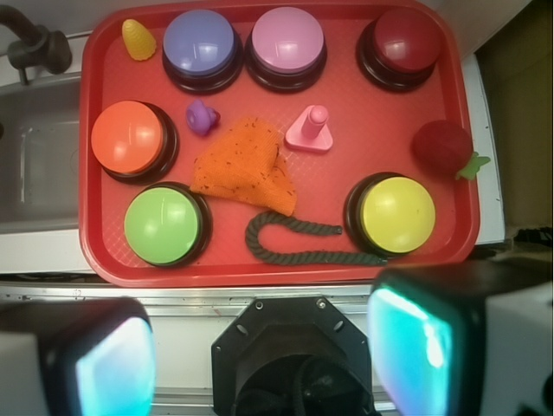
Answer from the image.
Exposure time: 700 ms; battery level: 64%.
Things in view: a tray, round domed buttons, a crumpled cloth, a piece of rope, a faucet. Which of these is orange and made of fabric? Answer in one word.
Cloth

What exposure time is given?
The exposure time is 700 ms.

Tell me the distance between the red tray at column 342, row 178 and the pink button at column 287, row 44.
~14 cm

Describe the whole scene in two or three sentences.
A red tray sits beside a metal sink and holds six round domed buttons in different colours, along with an orange cloth, a dark rope and a few small toy-like objects. Dark gripper parts with glowing blue-green areas appear at the bottom of the view.

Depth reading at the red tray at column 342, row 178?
The depth is 30 cm.

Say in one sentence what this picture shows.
It shows a top-down view of a red tray of colourful buttons and small objects next to a sink, with parts of a gripper in the foreground.

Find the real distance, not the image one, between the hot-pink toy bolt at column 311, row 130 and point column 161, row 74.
About 18 cm apart.

